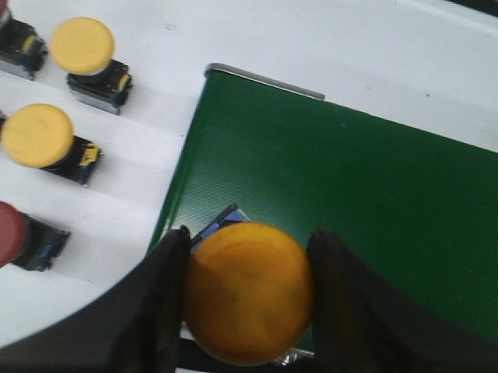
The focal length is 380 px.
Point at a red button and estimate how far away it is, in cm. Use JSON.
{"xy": [12, 225], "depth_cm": 20.8}
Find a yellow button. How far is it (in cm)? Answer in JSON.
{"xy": [36, 134], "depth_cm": 21.9}
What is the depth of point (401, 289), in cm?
23.2
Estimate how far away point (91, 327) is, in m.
0.063
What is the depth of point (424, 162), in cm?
25.3
